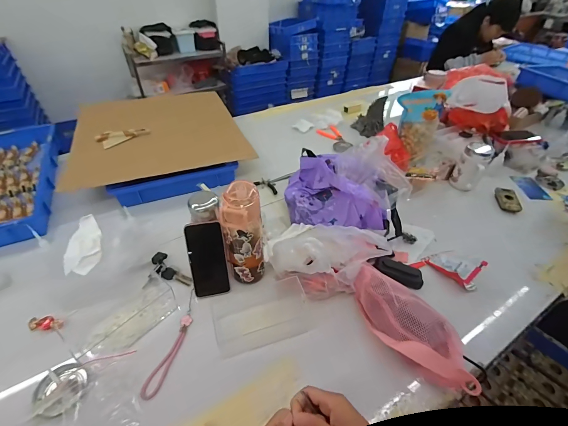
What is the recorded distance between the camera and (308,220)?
28.97 inches

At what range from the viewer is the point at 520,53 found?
1.864 meters

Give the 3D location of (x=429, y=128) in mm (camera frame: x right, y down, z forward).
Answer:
(477, -276, 942)

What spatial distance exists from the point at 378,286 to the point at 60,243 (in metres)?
0.694

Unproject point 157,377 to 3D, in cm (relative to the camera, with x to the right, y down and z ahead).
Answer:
(-21.7, 28.3, 49.4)

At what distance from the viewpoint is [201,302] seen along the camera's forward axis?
597mm

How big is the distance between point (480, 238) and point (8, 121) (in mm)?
2695

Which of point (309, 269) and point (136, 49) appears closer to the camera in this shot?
point (309, 269)

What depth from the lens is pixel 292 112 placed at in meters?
1.261

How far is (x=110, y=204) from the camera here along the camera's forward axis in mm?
781

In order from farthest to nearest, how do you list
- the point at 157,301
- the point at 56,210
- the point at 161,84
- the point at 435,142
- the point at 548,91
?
the point at 161,84 > the point at 548,91 > the point at 435,142 > the point at 56,210 > the point at 157,301

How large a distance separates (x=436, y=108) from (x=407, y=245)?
482 millimetres

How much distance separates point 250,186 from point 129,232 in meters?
0.310

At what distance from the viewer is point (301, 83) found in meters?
2.727

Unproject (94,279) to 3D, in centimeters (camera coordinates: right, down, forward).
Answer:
(-38.7, 13.7, 58.9)

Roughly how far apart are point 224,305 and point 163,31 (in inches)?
93.48

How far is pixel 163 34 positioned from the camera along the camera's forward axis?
2.185m

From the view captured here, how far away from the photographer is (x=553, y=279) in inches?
25.98

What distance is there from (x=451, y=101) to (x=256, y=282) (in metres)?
0.977

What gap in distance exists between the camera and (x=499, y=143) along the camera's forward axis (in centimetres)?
97.3

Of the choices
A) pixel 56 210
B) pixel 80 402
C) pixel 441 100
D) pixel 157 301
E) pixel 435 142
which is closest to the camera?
pixel 80 402

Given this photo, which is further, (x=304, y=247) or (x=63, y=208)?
(x=63, y=208)

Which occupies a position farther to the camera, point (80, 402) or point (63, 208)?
point (63, 208)
